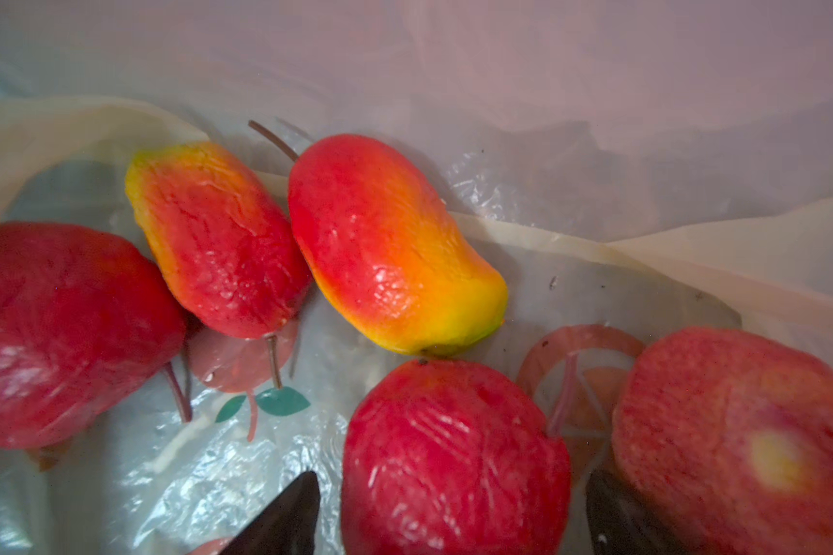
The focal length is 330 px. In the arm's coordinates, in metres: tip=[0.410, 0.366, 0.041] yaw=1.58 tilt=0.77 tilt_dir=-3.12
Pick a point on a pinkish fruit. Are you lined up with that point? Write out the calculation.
Pinkish fruit: at (751, 452)
Spot straight below the gripper: (454, 483)
Offset right in the picture ~ 0.067 m
Offset up in the picture ~ 0.011 m
Picture right, in the arm's axes = (cos(yaw), sin(yaw)) = (cos(1.58), sin(1.58)) = (-0.009, 1.000)
Picture up, in the arm's axes = (-sin(yaw), cos(yaw)) = (-1.000, -0.009)
Move = offset right * picture right + offset up * picture up = 0.067 * (-0.009, 1.000) + 0.011 * (-1.000, -0.009) = (-0.012, 0.067) m
New position = tip + move = (0.410, 0.366) + (-0.012, 0.067) = (0.398, 0.433) m
Distance to move = sqrt((-0.012)**2 + 0.067**2) = 0.068 m
Lined up (within 0.02 m)? 0.068 >= 0.02, so no
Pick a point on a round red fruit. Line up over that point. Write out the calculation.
Round red fruit: at (455, 442)
Spot straight below the gripper: (454, 483)
Offset right in the picture ~ 0.000 m
Offset up in the picture ~ 0.013 m
Picture right, in the arm's axes = (cos(yaw), sin(yaw)) = (cos(1.58), sin(1.58)) = (-0.009, 1.000)
Picture up, in the arm's axes = (-sin(yaw), cos(yaw)) = (-1.000, -0.009)
Move = offset right * picture right + offset up * picture up = 0.000 * (-0.009, 1.000) + 0.013 * (-1.000, -0.009) = (-0.013, 0.000) m
New position = tip + move = (0.410, 0.366) + (-0.013, 0.000) = (0.397, 0.366) m
Distance to move = sqrt((-0.013)**2 + 0.000**2) = 0.013 m
Lined up before the move (within 0.02 m)? 0.013 < 0.02, so yes
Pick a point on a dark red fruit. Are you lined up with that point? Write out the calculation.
Dark red fruit: at (78, 331)
Spot straight below the gripper: (454, 483)
Offset right in the picture ~ -0.105 m
Offset up in the picture ~ 0.037 m
Picture right, in the arm's axes = (cos(yaw), sin(yaw)) = (cos(1.58), sin(1.58)) = (-0.009, 1.000)
Picture up, in the arm's axes = (-sin(yaw), cos(yaw)) = (-1.000, -0.009)
Move = offset right * picture right + offset up * picture up = -0.105 * (-0.009, 1.000) + 0.037 * (-1.000, -0.009) = (-0.036, -0.105) m
New position = tip + move = (0.410, 0.366) + (-0.036, -0.105) = (0.374, 0.261) m
Distance to move = sqrt((-0.036)**2 + (-0.105)**2) = 0.111 m
Lined up (within 0.02 m)? 0.111 >= 0.02, so no
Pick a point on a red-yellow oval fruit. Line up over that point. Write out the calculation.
Red-yellow oval fruit: at (219, 241)
Spot straight below the gripper: (454, 483)
Offset right in the picture ~ -0.072 m
Offset up in the picture ~ 0.064 m
Picture right, in the arm's axes = (cos(yaw), sin(yaw)) = (cos(1.58), sin(1.58)) = (-0.009, 1.000)
Picture up, in the arm's axes = (-sin(yaw), cos(yaw)) = (-1.000, -0.009)
Move = offset right * picture right + offset up * picture up = -0.072 * (-0.009, 1.000) + 0.064 * (-1.000, -0.009) = (-0.063, -0.073) m
New position = tip + move = (0.410, 0.366) + (-0.063, -0.073) = (0.347, 0.293) m
Distance to move = sqrt((-0.063)**2 + (-0.073)**2) = 0.096 m
Lined up before the move (within 0.02 m)? 0.096 >= 0.02, so no
